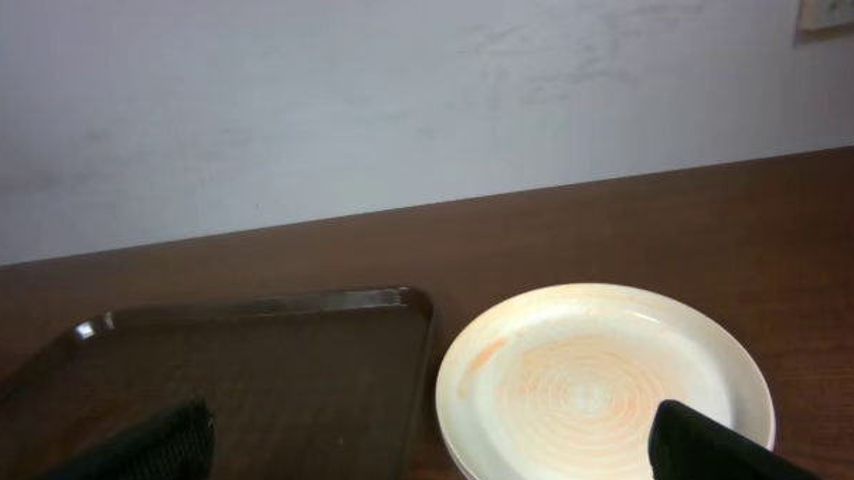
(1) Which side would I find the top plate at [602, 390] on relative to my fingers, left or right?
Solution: Right.
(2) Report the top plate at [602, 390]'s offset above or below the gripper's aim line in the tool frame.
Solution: 130 mm down.
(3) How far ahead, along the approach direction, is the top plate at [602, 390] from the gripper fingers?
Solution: 159 mm.
